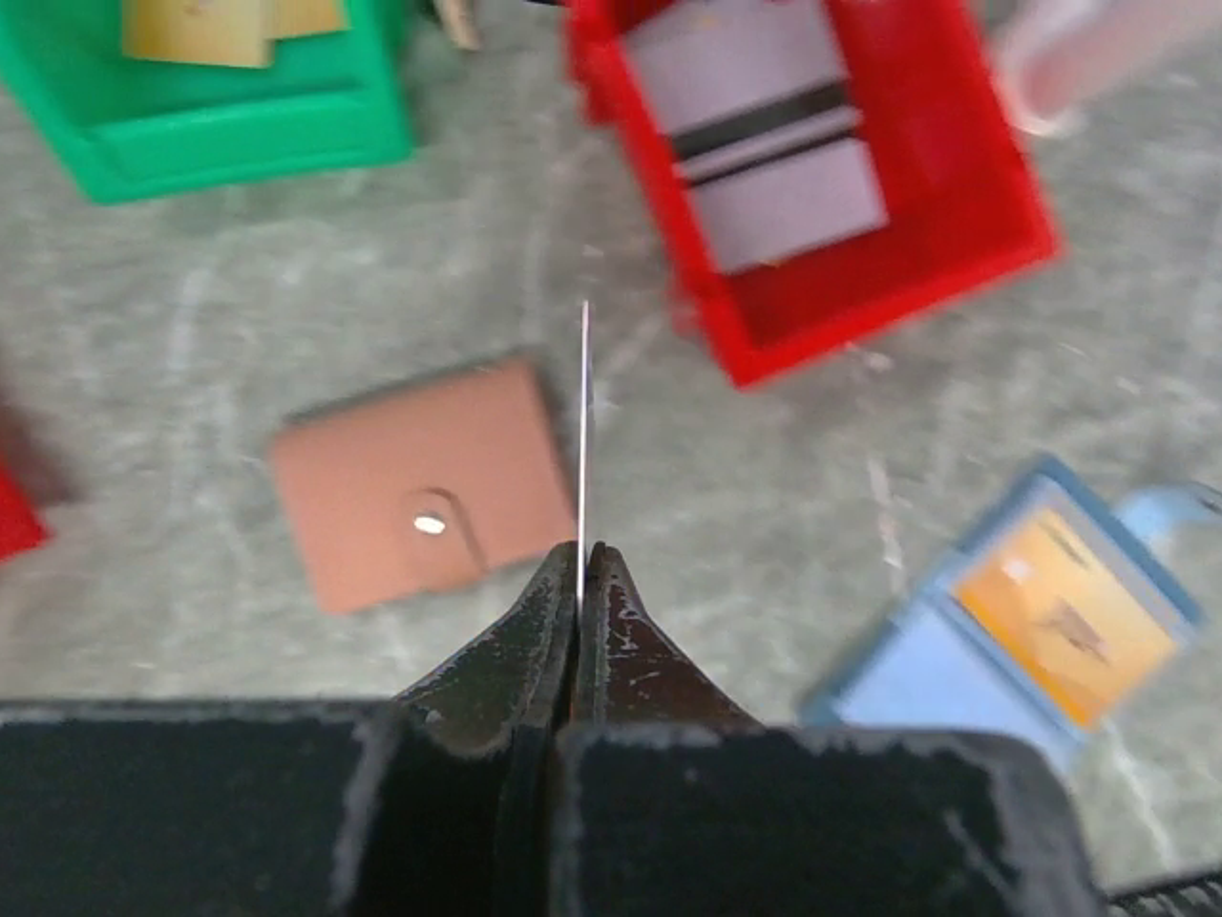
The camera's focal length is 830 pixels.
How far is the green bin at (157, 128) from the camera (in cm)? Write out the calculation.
Physical span ≈ 12.3 cm
Edges: (20, 102), (403, 102)
Span in the image = 403 - 20 = 383 px
Distance = focal length × physical span / span in the image = 830 × 12.3 / 383 = 26.7 cm
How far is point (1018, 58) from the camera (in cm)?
29.7
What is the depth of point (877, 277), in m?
0.335
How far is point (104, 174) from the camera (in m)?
0.291
